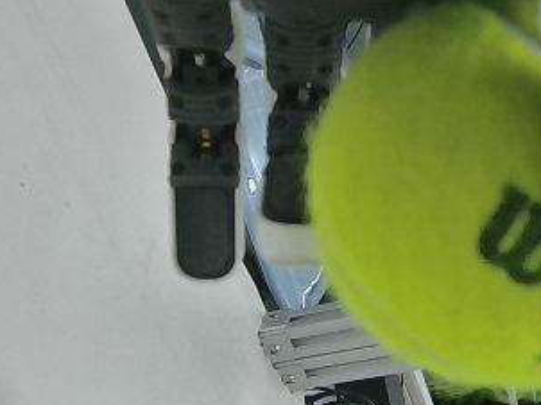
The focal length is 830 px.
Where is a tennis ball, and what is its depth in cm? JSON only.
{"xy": [468, 201], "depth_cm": 9.4}
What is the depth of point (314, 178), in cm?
11.1
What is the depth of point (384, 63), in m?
0.10
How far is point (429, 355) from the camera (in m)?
0.11
